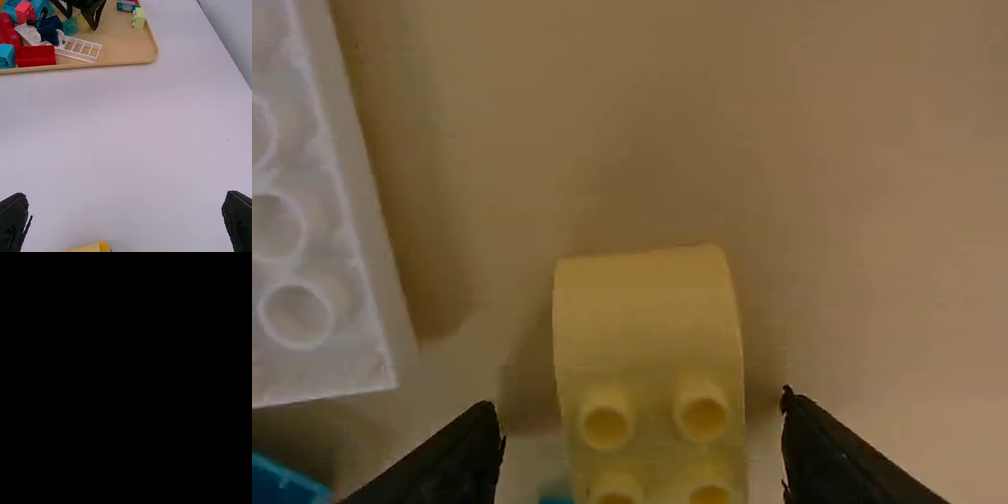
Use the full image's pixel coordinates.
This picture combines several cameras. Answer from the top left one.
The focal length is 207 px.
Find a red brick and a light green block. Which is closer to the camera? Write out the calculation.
Red brick: pixel (35, 56), depth ~ 34.9 cm
Light green block: pixel (138, 19), depth ~ 43.4 cm
Depths: 34.9 < 43.4
Closer: red brick
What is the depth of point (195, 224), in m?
0.287
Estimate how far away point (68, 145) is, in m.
0.312
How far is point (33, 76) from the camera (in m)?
0.361
